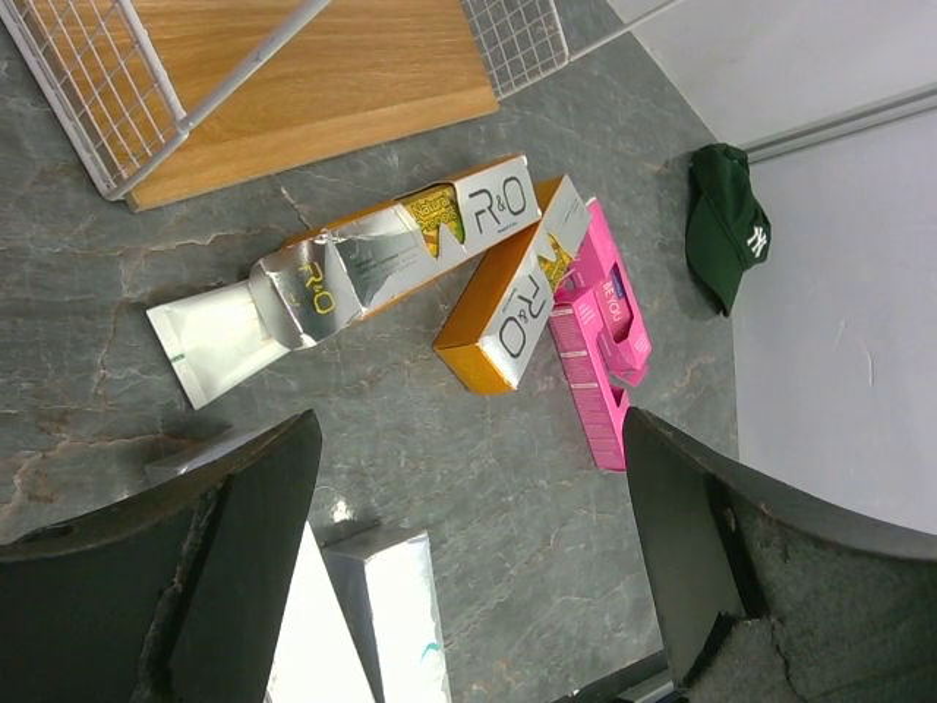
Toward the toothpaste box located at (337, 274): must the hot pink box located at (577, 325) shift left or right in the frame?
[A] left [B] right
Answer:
A
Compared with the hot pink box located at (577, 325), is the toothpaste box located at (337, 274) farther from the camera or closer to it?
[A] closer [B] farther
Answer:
A
